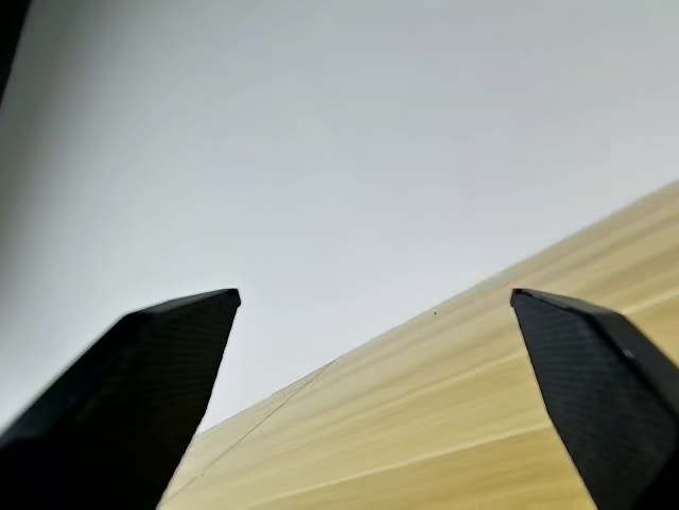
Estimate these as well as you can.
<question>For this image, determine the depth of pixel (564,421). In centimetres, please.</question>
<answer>around 7.1 centimetres</answer>
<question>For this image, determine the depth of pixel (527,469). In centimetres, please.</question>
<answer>around 18.2 centimetres</answer>
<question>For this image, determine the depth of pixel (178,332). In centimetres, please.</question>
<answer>around 6.5 centimetres</answer>
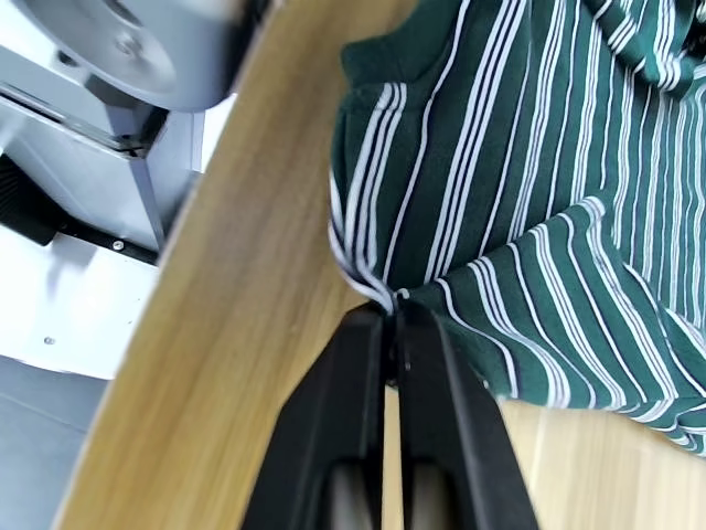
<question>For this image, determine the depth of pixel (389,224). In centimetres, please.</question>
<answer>around 13.1 centimetres</answer>
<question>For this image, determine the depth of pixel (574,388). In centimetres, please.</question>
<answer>around 15.8 centimetres</answer>
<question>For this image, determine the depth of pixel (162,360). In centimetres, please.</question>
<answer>around 11.2 centimetres</answer>
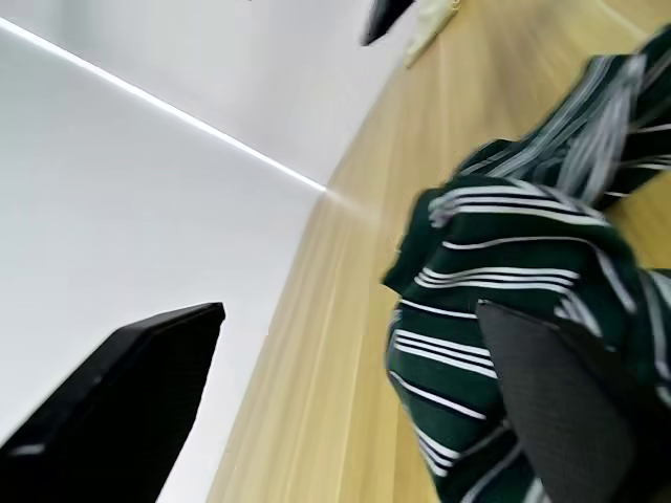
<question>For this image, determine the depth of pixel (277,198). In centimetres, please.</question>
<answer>around 93.2 centimetres</answer>
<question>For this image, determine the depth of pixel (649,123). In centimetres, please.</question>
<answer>around 15.8 centimetres</answer>
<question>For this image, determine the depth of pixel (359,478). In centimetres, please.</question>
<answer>around 25.1 centimetres</answer>
